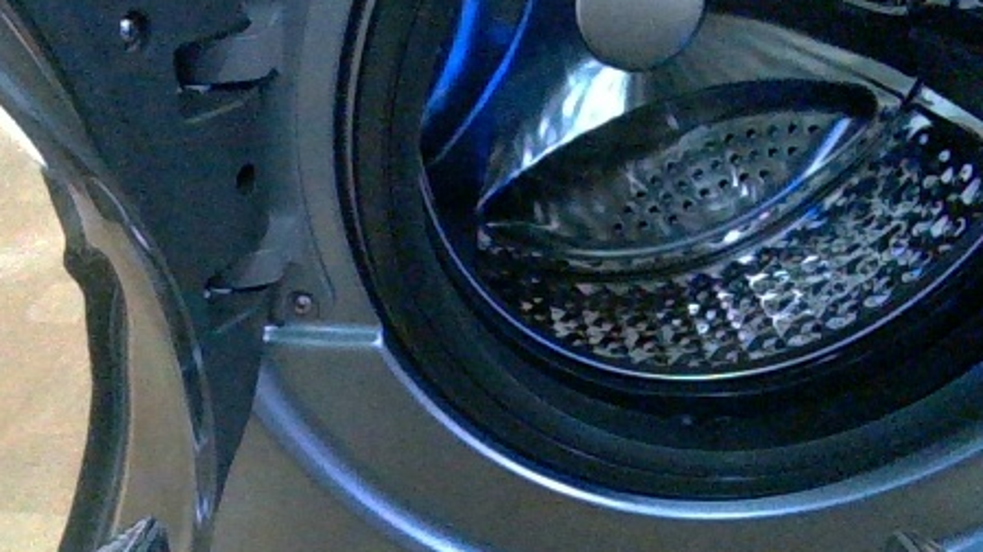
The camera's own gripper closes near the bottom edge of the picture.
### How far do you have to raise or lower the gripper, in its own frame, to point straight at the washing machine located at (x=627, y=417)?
20.0 centimeters down.

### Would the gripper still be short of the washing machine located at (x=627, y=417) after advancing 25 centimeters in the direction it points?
Yep.

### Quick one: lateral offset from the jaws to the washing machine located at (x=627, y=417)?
10.2 centimeters to the right.

